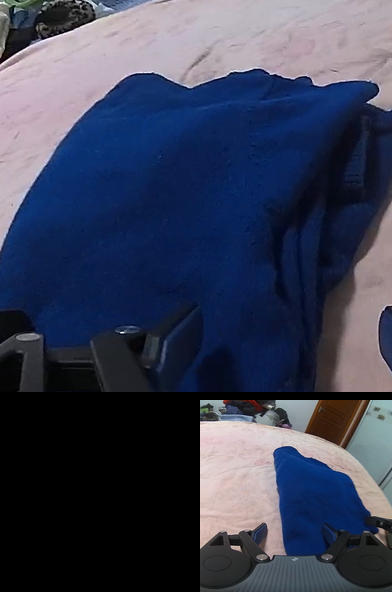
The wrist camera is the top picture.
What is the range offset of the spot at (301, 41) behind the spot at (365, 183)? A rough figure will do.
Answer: 202 millimetres
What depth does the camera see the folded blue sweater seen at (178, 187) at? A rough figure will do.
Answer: 225 millimetres
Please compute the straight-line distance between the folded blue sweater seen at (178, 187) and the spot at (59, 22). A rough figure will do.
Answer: 926 millimetres
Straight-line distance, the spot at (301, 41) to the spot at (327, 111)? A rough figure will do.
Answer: 223 millimetres
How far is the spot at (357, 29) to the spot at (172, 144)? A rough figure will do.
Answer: 248 millimetres
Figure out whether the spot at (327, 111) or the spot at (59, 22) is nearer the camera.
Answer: The spot at (327, 111)
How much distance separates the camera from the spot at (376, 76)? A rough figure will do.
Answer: 312 millimetres
